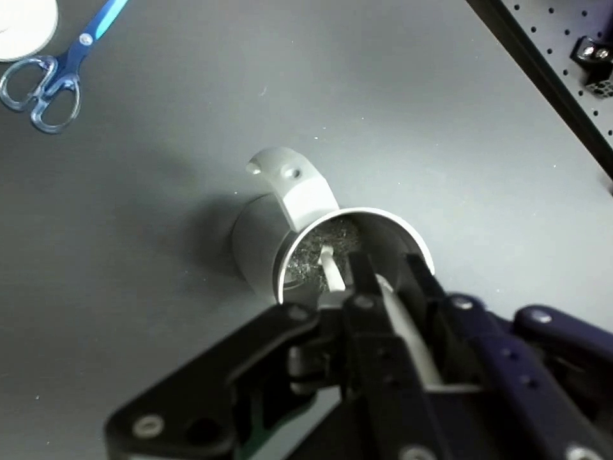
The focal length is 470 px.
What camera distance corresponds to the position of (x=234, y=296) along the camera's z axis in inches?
18.18

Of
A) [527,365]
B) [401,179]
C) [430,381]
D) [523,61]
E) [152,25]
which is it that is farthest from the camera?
[523,61]

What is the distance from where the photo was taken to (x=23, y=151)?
0.409 metres

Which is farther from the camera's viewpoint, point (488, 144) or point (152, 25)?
point (488, 144)

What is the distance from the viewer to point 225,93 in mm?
443

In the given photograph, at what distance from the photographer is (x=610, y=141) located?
54.4 centimetres

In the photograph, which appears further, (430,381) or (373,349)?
(430,381)

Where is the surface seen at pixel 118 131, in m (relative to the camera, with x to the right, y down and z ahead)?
(-0.171, -0.089, 0.425)

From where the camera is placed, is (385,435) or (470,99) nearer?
(385,435)

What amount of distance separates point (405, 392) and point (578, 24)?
1.892 ft

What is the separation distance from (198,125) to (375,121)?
0.176 meters

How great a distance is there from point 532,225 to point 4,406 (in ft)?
1.854

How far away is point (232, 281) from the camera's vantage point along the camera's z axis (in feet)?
1.511

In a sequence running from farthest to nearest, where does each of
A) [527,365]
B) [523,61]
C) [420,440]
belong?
[523,61] → [527,365] → [420,440]

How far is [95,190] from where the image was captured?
1.394 ft

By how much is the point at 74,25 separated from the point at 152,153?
0.415 ft

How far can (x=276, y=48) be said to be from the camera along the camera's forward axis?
0.450 m

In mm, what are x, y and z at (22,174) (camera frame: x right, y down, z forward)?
(-250, -49, 410)

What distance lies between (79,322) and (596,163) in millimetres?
578

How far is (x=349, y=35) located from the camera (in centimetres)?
46.5

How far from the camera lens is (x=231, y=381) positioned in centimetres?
9.4

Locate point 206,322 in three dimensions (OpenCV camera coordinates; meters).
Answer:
(-0.098, 0.091, 0.458)
